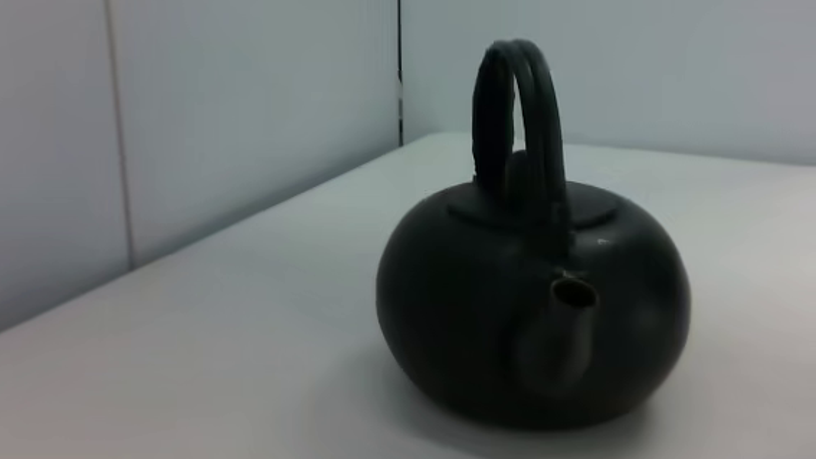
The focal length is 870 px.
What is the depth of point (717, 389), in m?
0.39
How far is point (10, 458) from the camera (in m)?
0.36
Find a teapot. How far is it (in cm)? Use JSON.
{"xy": [537, 315], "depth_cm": 31.5}
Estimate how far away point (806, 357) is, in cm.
41.8
